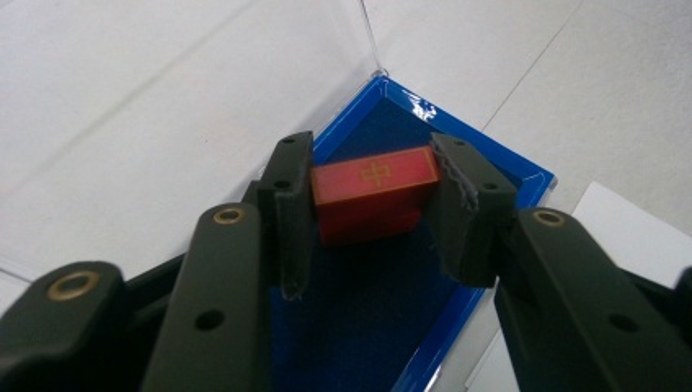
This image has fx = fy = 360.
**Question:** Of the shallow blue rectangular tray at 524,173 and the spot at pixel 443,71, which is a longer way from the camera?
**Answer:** the spot at pixel 443,71

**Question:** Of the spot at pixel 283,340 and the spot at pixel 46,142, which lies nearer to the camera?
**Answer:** the spot at pixel 283,340

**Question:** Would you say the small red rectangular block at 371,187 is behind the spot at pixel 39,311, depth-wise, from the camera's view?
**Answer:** yes

